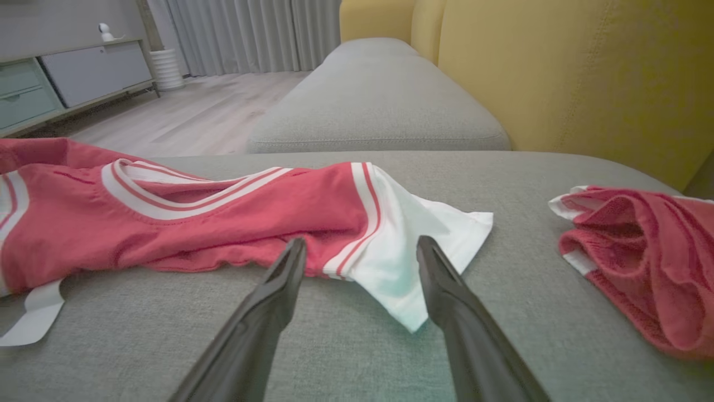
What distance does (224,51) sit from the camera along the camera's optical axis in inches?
125.98

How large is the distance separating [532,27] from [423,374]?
645 millimetres

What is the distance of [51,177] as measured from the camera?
0.665ft

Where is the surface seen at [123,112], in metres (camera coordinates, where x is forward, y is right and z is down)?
(2.143, -1.881, -0.895)

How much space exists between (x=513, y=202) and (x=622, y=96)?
1.112ft

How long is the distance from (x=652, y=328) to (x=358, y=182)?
0.644ft

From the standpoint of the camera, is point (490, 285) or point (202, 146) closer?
point (490, 285)

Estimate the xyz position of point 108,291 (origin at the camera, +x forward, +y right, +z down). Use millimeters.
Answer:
(183, -170, 46)

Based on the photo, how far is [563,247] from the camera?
0.196 m

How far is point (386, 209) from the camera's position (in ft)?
0.648

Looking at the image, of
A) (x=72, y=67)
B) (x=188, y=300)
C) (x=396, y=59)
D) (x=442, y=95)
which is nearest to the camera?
(x=188, y=300)

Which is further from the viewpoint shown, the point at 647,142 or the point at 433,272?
the point at 647,142

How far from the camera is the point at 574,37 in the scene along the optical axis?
1.316 ft

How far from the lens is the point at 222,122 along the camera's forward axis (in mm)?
1770

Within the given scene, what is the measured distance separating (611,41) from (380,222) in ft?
1.517

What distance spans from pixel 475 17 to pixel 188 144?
144.7cm

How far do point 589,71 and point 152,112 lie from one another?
2.645 metres

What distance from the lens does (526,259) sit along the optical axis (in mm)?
197

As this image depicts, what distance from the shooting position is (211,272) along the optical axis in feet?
0.629

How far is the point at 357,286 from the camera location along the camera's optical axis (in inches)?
7.07

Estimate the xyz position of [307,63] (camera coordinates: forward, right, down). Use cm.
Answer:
(322.0, -59.7, -189.1)

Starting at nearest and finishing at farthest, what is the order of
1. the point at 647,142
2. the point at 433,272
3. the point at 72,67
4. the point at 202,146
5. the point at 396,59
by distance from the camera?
the point at 433,272 < the point at 647,142 < the point at 396,59 < the point at 202,146 < the point at 72,67

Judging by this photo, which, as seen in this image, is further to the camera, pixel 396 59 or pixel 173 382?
pixel 396 59
